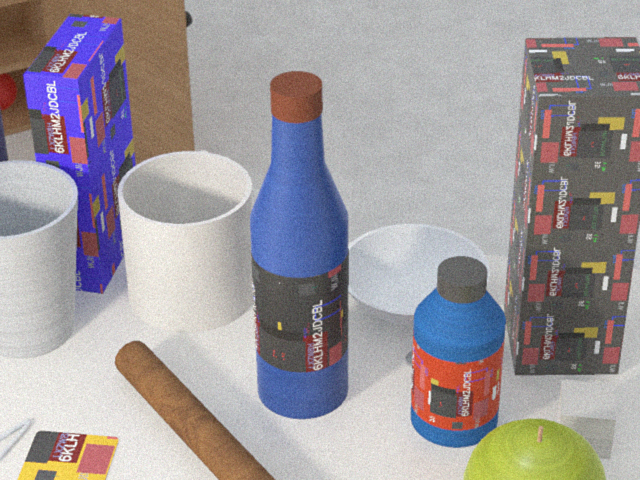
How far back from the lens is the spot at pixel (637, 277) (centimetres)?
Roughly 109.0 cm.
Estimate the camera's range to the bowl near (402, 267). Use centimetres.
Roughly 109.1 cm.
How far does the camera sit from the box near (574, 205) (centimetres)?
Roughly 92.3 cm.
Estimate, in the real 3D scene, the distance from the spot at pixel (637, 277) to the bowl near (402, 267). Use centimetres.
Roughly 17.0 cm.
